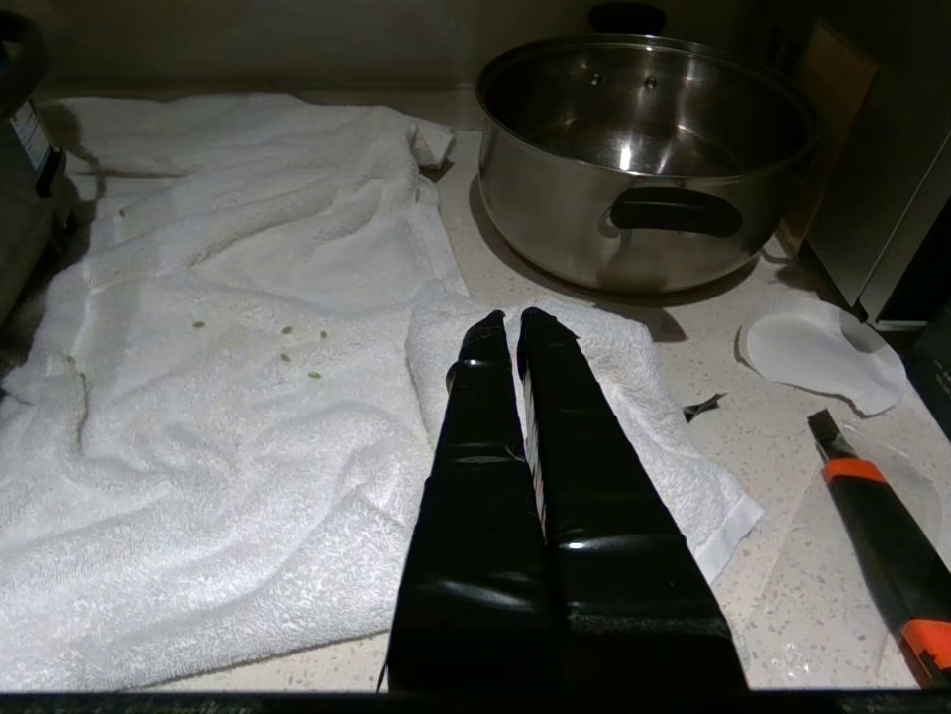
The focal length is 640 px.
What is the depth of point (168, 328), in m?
0.431
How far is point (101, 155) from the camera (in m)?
0.579
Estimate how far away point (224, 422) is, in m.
0.376
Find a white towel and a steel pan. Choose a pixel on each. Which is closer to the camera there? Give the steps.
White towel: at (231, 396), depth ~ 39.0 cm
Steel pan: at (639, 150), depth ~ 56.9 cm
Compare the depths: 39.0 < 56.9
Closer to the camera: white towel
